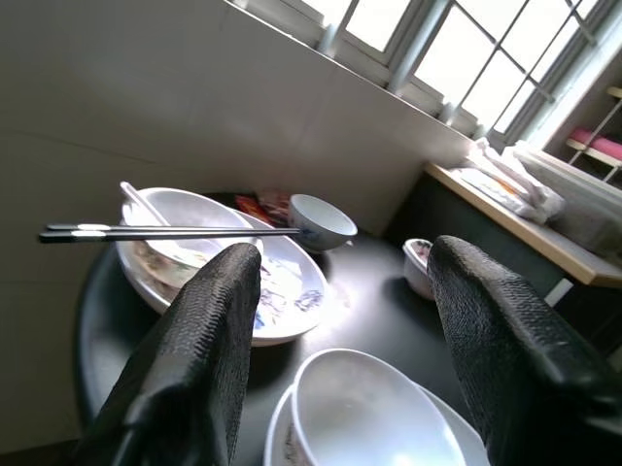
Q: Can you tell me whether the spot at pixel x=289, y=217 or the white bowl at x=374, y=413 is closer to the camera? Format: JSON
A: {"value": "white bowl at x=374, y=413"}
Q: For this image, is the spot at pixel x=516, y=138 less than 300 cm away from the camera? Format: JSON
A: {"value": true}
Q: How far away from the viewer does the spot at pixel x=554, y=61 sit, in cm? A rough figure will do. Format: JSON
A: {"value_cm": 102}
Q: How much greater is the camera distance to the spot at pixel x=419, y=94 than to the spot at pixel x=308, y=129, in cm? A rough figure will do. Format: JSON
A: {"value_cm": 21}
